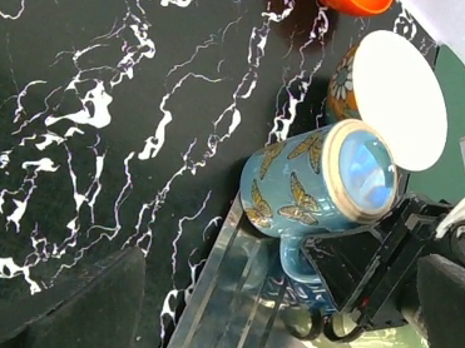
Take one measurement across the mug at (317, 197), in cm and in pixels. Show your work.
Actual size: about 12.6 cm
Endpoints: (265, 233), (387, 150)
Size in the image = sqrt((387 - 265)^2 + (233 - 150)^2) = 148 px
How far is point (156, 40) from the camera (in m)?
0.43
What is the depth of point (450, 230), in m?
0.31
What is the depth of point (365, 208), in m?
0.36
